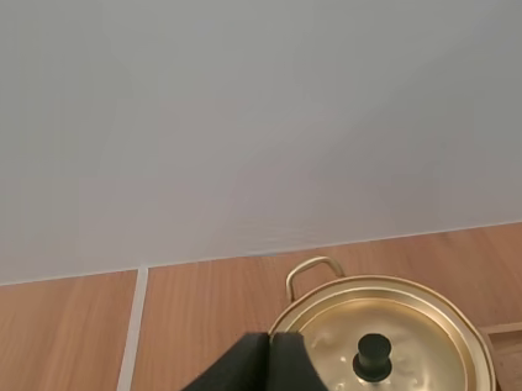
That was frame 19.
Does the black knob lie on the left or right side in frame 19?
right

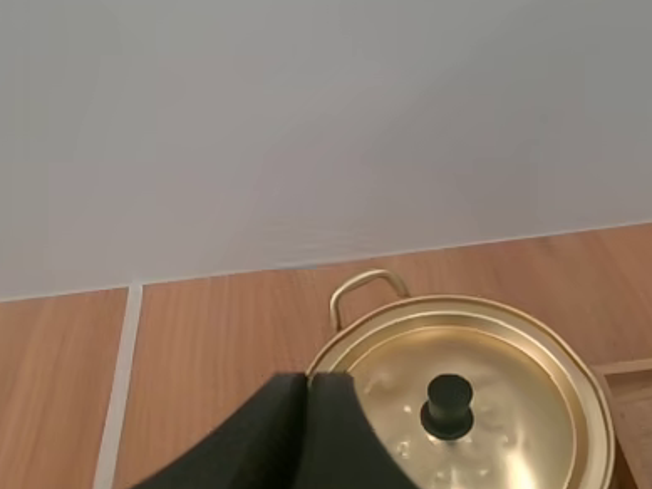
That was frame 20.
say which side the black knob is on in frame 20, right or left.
right

